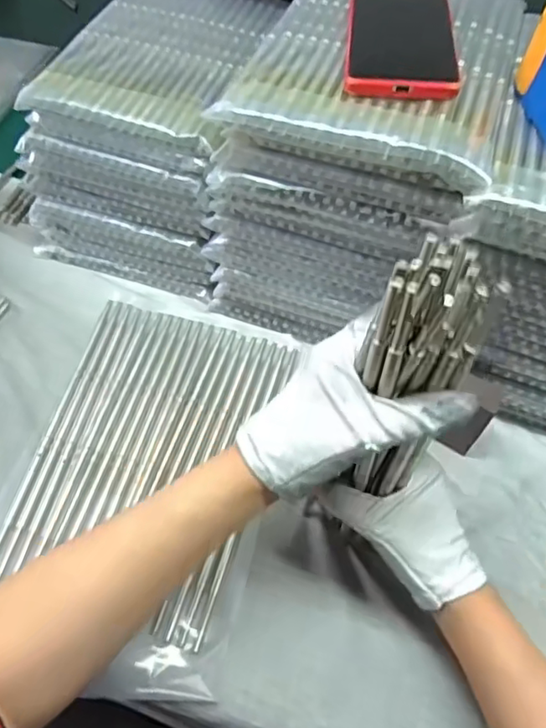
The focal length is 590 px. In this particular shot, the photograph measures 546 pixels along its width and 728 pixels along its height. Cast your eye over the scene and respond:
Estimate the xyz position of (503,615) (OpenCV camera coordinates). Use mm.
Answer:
(137, 150, 370)

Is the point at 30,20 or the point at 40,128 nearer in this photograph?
the point at 40,128

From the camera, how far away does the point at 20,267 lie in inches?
22.58

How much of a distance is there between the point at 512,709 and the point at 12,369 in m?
0.43

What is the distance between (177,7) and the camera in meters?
0.56

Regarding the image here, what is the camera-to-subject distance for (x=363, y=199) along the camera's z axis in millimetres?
414

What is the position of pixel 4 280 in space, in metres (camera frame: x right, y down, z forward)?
(-0.266, -0.083, 0.562)

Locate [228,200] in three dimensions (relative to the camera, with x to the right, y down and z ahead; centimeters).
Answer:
(-3.6, -13.0, 46.2)

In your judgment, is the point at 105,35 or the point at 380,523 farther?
the point at 105,35

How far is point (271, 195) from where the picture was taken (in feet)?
1.42

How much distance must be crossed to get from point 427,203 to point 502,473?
0.758 ft

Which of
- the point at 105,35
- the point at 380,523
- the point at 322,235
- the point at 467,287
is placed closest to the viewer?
the point at 467,287

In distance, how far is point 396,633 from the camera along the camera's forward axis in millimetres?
412

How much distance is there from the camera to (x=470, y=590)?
36.8 centimetres

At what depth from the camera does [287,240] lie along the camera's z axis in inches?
18.67

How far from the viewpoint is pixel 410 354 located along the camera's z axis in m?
0.28

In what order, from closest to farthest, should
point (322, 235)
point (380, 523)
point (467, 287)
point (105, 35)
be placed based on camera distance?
1. point (467, 287)
2. point (380, 523)
3. point (322, 235)
4. point (105, 35)

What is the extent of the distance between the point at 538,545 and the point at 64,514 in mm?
358

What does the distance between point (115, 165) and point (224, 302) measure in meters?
0.16

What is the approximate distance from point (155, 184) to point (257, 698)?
0.39 meters

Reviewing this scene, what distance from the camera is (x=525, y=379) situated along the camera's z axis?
19.27 inches

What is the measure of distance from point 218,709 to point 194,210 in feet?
1.22

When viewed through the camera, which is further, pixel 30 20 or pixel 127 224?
pixel 30 20
